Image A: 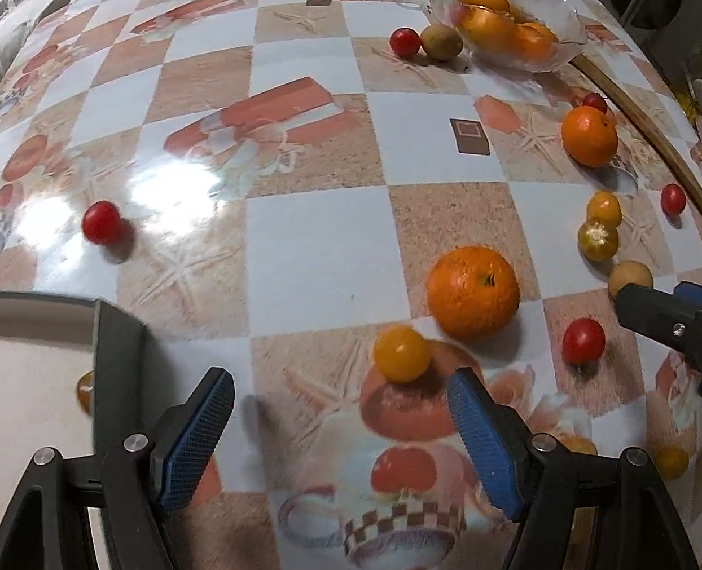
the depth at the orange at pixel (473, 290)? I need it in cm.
~11.6cm
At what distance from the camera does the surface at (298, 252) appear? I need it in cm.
~14.6cm
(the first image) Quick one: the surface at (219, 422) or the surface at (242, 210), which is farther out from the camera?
the surface at (242, 210)
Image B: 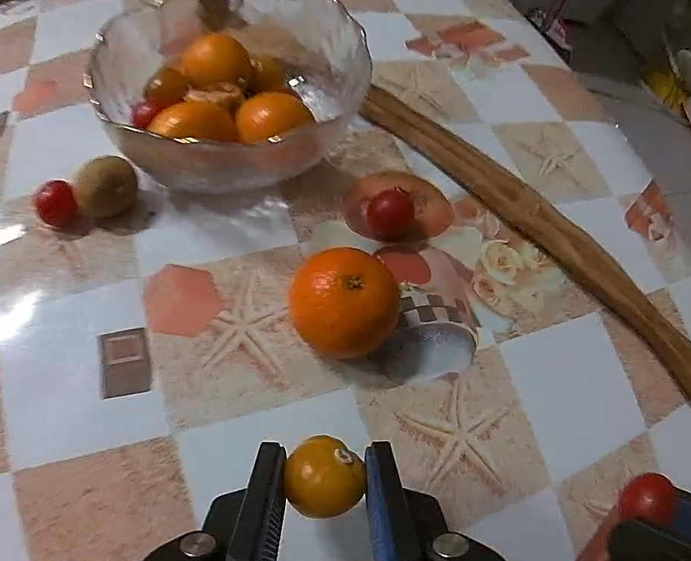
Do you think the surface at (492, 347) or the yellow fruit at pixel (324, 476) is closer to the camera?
the yellow fruit at pixel (324, 476)
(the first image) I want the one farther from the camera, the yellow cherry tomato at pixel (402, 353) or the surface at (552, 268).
the surface at (552, 268)
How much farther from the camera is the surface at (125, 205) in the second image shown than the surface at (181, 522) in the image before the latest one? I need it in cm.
6.9cm
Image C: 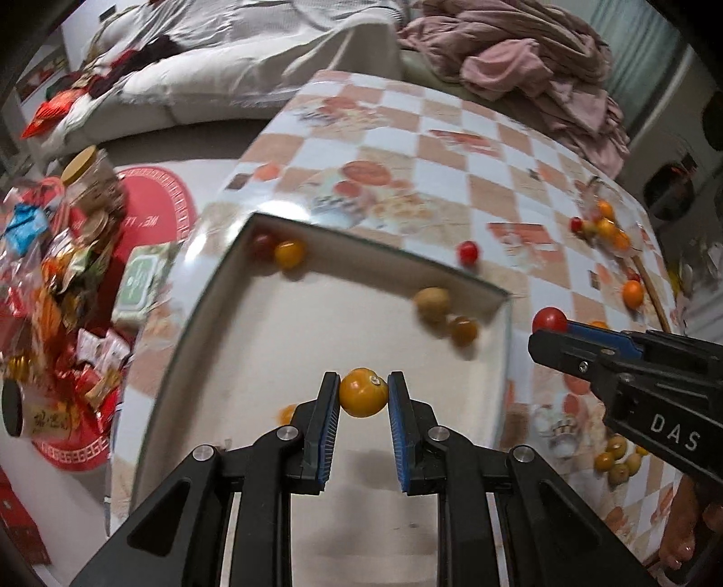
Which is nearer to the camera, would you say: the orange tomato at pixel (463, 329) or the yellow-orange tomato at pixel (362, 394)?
the yellow-orange tomato
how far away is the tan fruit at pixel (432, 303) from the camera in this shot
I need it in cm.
~19.0cm
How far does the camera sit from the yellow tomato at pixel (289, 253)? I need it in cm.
~19.8cm
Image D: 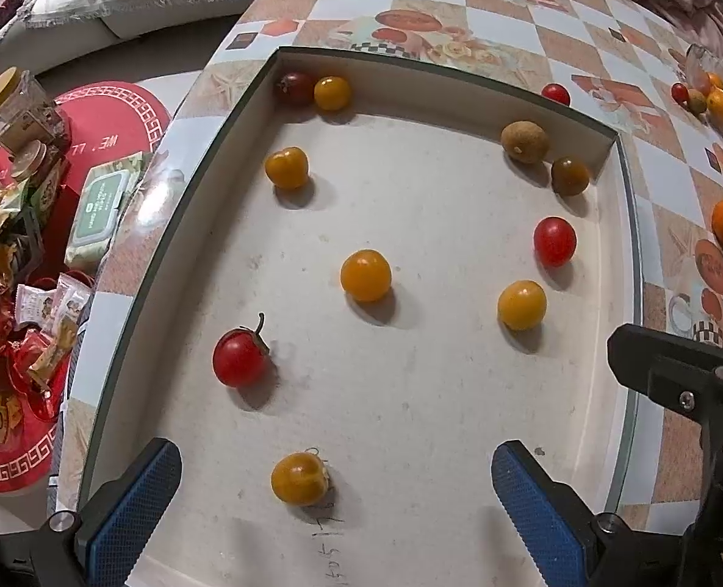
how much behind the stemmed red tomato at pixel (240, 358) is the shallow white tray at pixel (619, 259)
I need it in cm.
~2.1cm
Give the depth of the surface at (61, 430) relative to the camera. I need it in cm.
~15.1cm
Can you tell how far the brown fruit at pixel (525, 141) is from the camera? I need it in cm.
~17.8cm
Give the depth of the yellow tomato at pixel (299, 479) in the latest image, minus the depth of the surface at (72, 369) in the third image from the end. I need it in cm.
-2.6cm
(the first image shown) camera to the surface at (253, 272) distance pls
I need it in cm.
~14.2cm
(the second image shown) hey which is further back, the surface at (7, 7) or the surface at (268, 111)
the surface at (7, 7)
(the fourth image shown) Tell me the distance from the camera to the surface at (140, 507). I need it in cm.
~6.9cm
